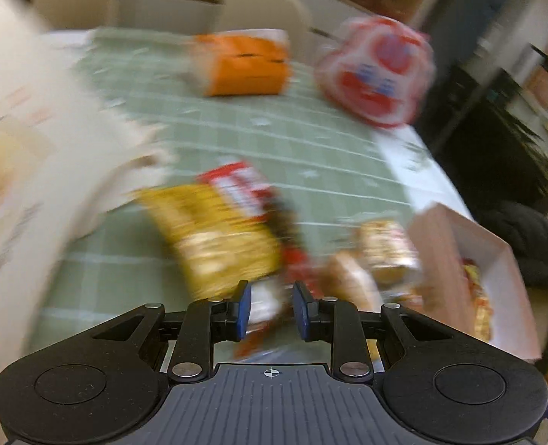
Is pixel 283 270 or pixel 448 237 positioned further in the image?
pixel 448 237

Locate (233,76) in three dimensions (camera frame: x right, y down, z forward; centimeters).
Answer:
(-5.7, -20.6, 36.1)

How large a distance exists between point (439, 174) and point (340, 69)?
289 millimetres

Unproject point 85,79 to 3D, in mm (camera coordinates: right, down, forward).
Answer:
(-275, -207, 308)

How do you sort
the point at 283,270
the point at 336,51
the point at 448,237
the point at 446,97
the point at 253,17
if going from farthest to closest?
the point at 446,97 > the point at 253,17 > the point at 336,51 > the point at 448,237 > the point at 283,270

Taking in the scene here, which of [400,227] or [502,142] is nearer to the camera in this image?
[400,227]

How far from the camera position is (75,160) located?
171 mm

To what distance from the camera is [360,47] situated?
42.3 centimetres

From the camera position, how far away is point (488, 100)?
1608 mm

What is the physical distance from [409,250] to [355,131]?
27.7cm

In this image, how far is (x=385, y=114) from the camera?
494 millimetres

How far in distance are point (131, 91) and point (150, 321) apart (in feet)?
1.178

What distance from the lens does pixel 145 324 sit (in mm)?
78

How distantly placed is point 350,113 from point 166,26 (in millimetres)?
973

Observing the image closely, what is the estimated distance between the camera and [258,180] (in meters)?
0.302

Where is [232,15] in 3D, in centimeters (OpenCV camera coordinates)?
(-15.7, -78.7, 86.5)

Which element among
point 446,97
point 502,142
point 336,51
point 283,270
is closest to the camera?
point 283,270

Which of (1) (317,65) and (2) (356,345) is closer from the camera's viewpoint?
(2) (356,345)

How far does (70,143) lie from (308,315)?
19.7cm

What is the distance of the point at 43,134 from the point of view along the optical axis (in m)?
0.138

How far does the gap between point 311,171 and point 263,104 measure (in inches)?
5.85

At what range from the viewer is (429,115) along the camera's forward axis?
6.391 feet

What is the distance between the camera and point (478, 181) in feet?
5.788
